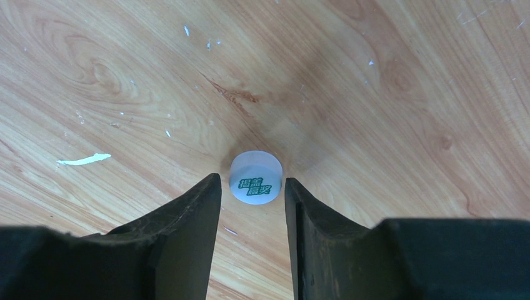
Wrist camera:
Distance from the fingertips to the white cap at x=256, y=171: 0.011m.
